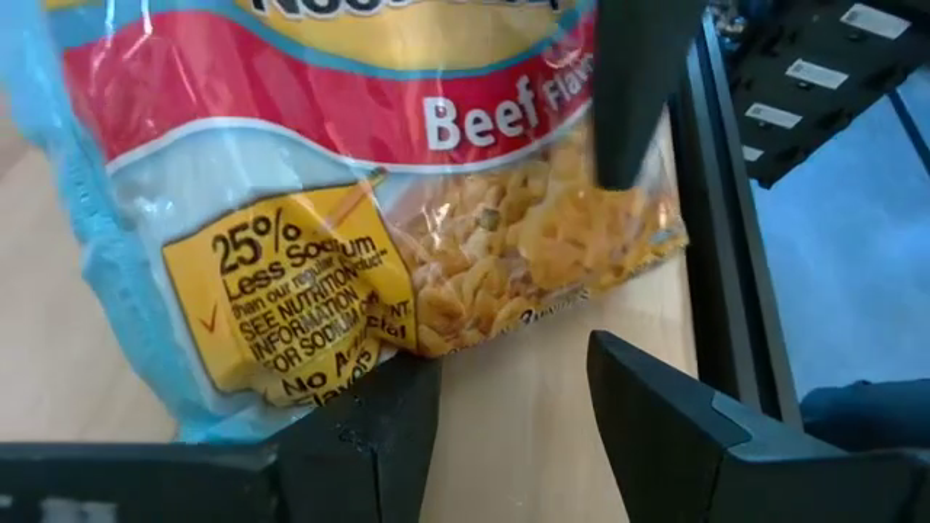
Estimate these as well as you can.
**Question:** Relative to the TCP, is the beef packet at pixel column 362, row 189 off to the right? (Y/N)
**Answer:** N.

